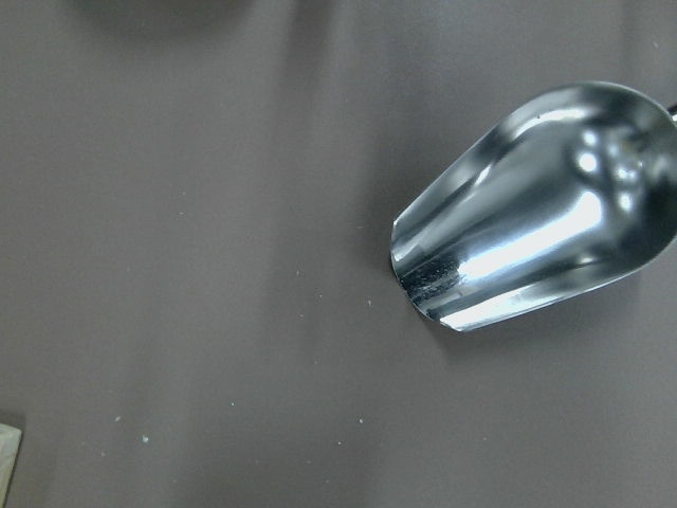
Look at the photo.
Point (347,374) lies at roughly 26.7 cm from the camera.
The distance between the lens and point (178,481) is 26.5 cm.
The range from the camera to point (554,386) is 25.9 cm.
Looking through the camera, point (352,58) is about 29.6 cm away.
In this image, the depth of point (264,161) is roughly 28.9 cm.
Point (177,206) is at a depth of 28.8 cm.
